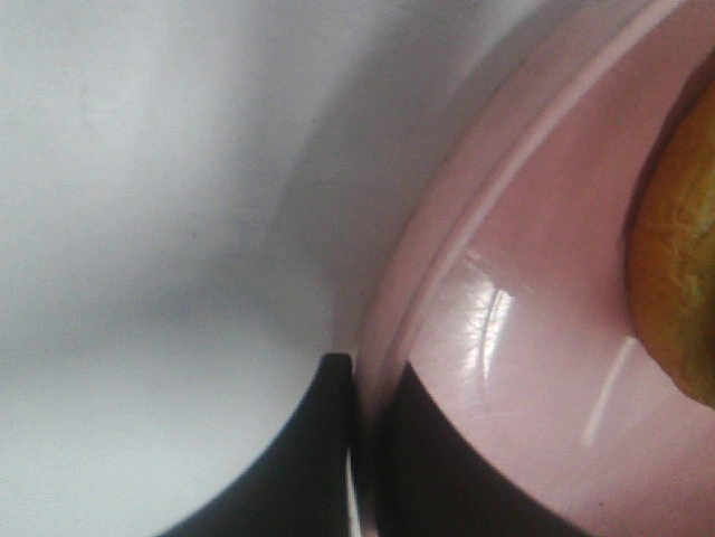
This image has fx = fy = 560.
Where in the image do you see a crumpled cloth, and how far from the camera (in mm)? There isn't a crumpled cloth in this view.
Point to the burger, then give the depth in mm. 675,291, 132 mm
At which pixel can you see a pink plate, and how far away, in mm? 537,280, 136 mm
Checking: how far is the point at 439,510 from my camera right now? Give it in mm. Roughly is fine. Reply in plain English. The distance from the camera to the point at 439,510 is 65 mm.
